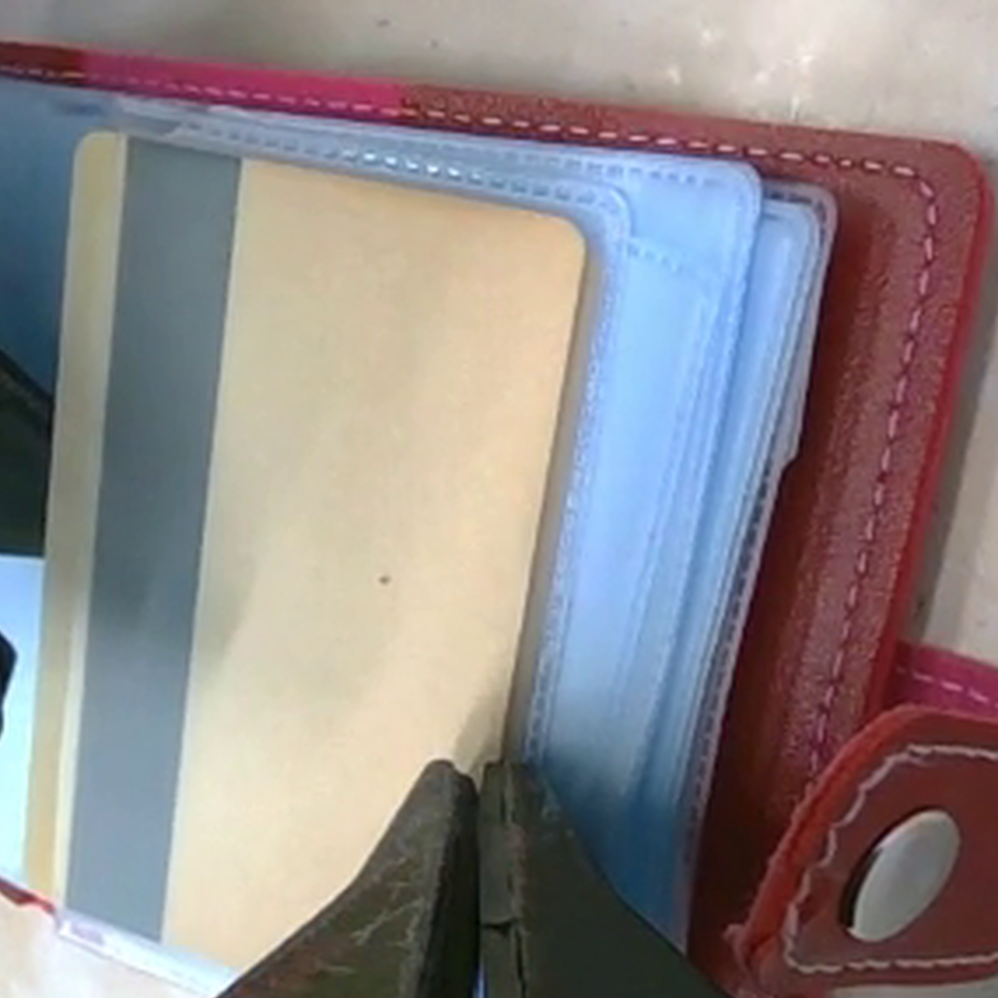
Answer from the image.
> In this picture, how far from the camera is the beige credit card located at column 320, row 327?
147 millimetres.
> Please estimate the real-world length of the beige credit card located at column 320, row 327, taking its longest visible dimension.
85 millimetres.
